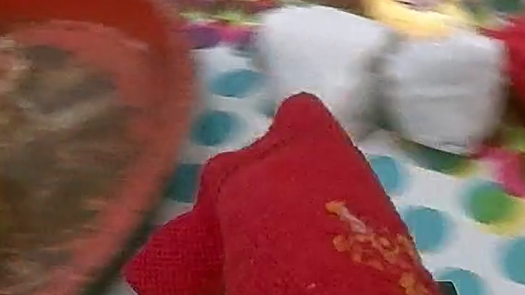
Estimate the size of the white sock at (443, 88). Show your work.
Physical size ≈ 5.2 cm
Edge pixels: (443, 36), (443, 151)
Size in pixels = 151 − 36 = 115 px
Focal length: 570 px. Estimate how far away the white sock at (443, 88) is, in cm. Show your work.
Depth = focal length × physical size ÷ size in pixels = 570 × 5.2 ÷ 115 = 25.8 cm
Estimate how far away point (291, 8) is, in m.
0.28
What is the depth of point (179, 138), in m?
0.23
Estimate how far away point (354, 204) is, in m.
0.10
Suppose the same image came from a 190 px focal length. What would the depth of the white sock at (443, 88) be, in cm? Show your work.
Depth = focal length × physical size ÷ size in pixels = 190 × 5.2 ÷ 115 = 8.6 cm
